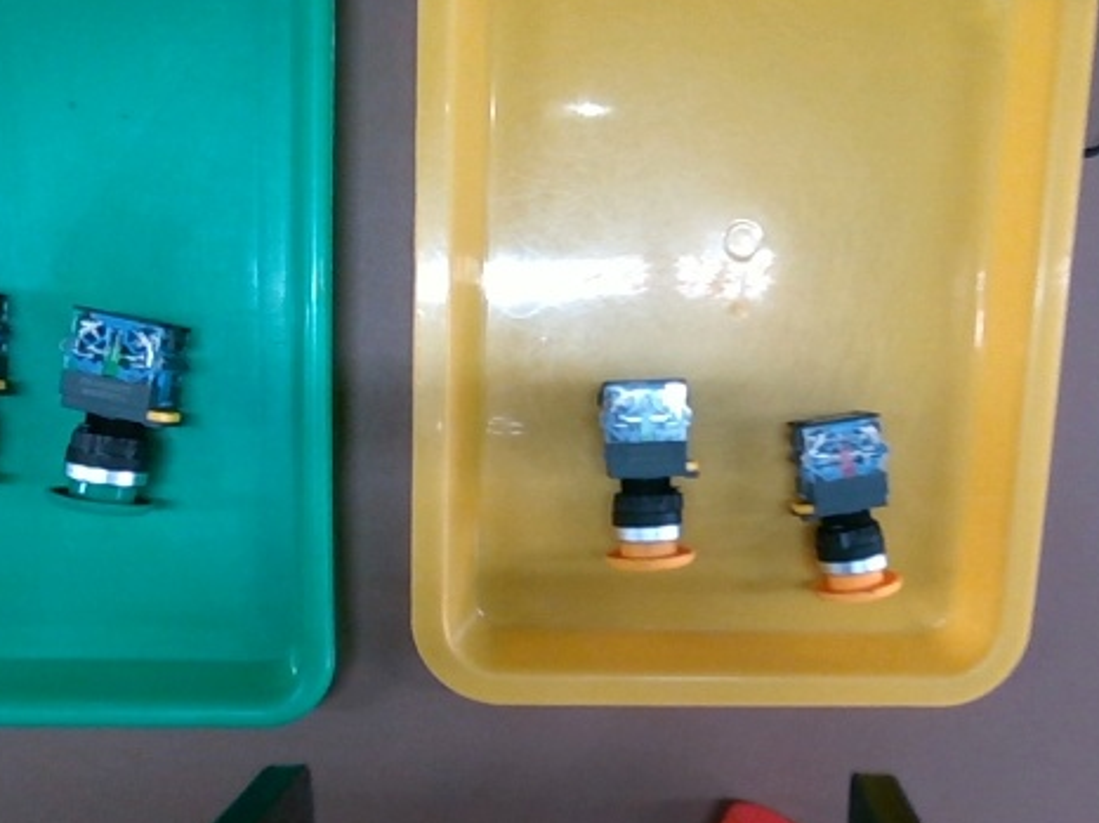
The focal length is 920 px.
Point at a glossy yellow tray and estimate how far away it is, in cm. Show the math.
Pixel: (751, 142)
Endpoints: (418, 295), (1064, 302)
Size in pixels = √((1064 − 418)² + (302 − 295)²) = 646 px
Physical size ≈ 26.4 cm
Distance from the camera = focal length × physical size ÷ size in pixels = 920 × 26.4 ÷ 646 = 37.6 cm
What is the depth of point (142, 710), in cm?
37.1
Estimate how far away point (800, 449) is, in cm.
38.4
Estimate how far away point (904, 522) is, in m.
0.41
